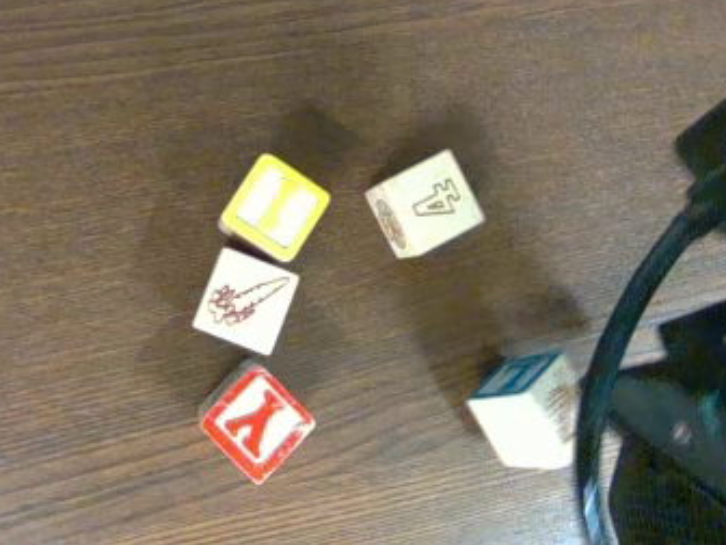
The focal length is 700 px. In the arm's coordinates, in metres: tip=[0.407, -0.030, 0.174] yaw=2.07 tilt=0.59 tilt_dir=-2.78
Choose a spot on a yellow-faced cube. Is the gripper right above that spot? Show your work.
Yellow-faced cube: pixel (275, 210)
Spot straight below the gripper: (231, 375)
Error right in the image ≈ 0.015 m
Error up in the image ≈ 0.059 m
Image right, in the arm's axes = (cos(yaw), sin(yaw)) = (cos(2.07), sin(2.07)) = (-0.479, 0.878)
Image up, in the arm's axes = (-sin(yaw), cos(yaw)) = (-0.878, -0.479)
Move = error right * image right + error up * image up = 0.015 * (-0.479, 0.878) + 0.059 * (-0.878, -0.479) = (-0.059, -0.015) m
Target = tip + move = (0.407, -0.030) + (-0.059, -0.015) = (0.348, -0.045) m
Length of the move = sqrt((-0.059)^2 + (-0.015)^2) = 0.061 m
Lined up (within 0.02 m)? 0.061 >= 0.02, so no
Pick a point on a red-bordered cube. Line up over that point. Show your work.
Red-bordered cube: pixel (256, 420)
Spot straight below the gripper: (231, 375)
Error right in the image ≈ 0.008 m
Error up in the image ≈ -0.015 m
Image right, in the arm's axes = (cos(yaw), sin(yaw)) = (cos(2.07), sin(2.07)) = (-0.479, 0.878)
Image up, in the arm's axes = (-sin(yaw), cos(yaw)) = (-0.878, -0.479)
Move = error right * image right + error up * image up = 0.008 * (-0.479, 0.878) + (-0.015) * (-0.878, -0.479) = (0.009, 0.014) m
Target = tip + move = (0.407, -0.030) + (0.009, 0.014) = (0.416, -0.016) m
Length of the move = sqrt(0.009^2 + 0.014^2) = 0.017 m
Lined up before the move (within 0.02 m)? 0.017 < 0.02, so yes
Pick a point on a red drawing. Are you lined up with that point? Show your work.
Red drawing: pixel (225, 312)
Spot straight below the gripper: (231, 375)
Error right in the image ≈ -0.002 m
Error up in the image ≈ 0.023 m
Image right, in the arm's axes = (cos(yaw), sin(yaw)) = (cos(2.07), sin(2.07)) = (-0.479, 0.878)
Image up, in the arm's axes = (-sin(yaw), cos(yaw)) = (-0.878, -0.479)
Move = error right * image right + error up * image up = -0.002 * (-0.479, 0.878) + 0.023 * (-0.878, -0.479) = (-0.019, -0.013) m
Target = tip + move = (0.407, -0.030) + (-0.019, -0.013) = (0.388, -0.043) m
Length of the move = sqrt((-0.019)^2 + (-0.013)^2) = 0.023 m
Lined up (within 0.02 m)? 0.023 >= 0.02, so no
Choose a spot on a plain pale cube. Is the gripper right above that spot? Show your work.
Plain pale cube: pixel (424, 204)
Spot straight below the gripper: (231, 375)
Error right in the image ≈ 0.070 m
Error up in the image ≈ 0.063 m
Image right, in the arm's axes = (cos(yaw), sin(yaw)) = (cos(2.07), sin(2.07)) = (-0.479, 0.878)
Image up, in the arm's axes = (-sin(yaw), cos(yaw)) = (-0.878, -0.479)
Move = error right * image right + error up * image up = 0.070 * (-0.479, 0.878) + 0.063 * (-0.878, -0.479) = (-0.089, 0.031) m
Target = tip + move = (0.407, -0.030) + (-0.089, 0.031) = (0.318, 0.001) m
Length of the move = sqrt((-0.089)^2 + 0.031^2) = 0.094 m
Lined up (within 0.02 m)? 0.094 >= 0.02, so no
